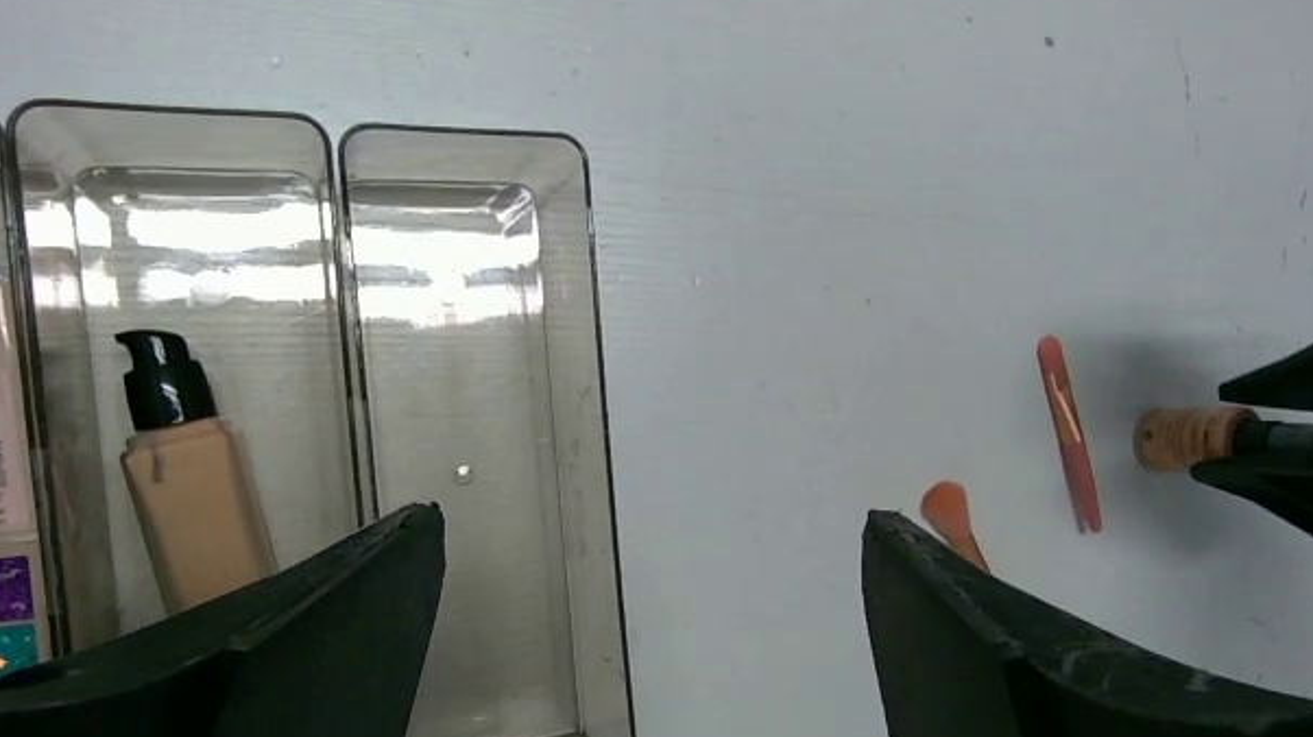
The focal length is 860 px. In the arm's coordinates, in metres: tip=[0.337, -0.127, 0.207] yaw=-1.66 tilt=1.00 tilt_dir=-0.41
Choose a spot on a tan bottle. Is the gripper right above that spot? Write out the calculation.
Tan bottle: at (184, 463)
Where the gripper would land: (439, 492)
Offset right in the picture ≈ -0.082 m
Offset up in the picture ≈ 0.011 m
Picture right, in the arm's axes = (cos(yaw), sin(yaw)) = (cos(-1.66), sin(-1.66)) = (-0.089, -0.996)
Picture up, in the arm's axes = (-sin(yaw), cos(yaw)) = (0.996, -0.089)
Move = offset right × picture right + offset up × picture up = -0.082 × (-0.089, -0.996) + 0.011 × (0.996, -0.089) = (0.018, 0.081) m
Target = tip + move = (0.337, -0.127) + (0.018, 0.081) = (0.355, -0.046) m
Length of the move = √(0.018² + 0.081²) = 0.083 m
Lined up (within 0.02 m)? 0.083 ≥ 0.02, so no
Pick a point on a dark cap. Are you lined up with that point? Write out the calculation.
Dark cap: at (164, 387)
Where the gripper would land: (439, 492)
Offset right in the picture ≈ -0.088 m
Offset up in the picture ≈ 0.034 m
Picture right, in the arm's axes = (cos(yaw), sin(yaw)) = (cos(-1.66), sin(-1.66)) = (-0.089, -0.996)
Picture up, in the arm's axes = (-sin(yaw), cos(yaw)) = (0.996, -0.089)
Move = offset right × picture right + offset up × picture up = -0.088 × (-0.089, -0.996) + 0.034 × (0.996, -0.089) = (0.042, 0.085) m
Target = tip + move = (0.337, -0.127) + (0.042, 0.085) = (0.379, -0.042) m
Length of the move = √(0.042² + 0.085²) = 0.095 m
Lined up (within 0.02 m)? 0.095 ≥ 0.02, so no
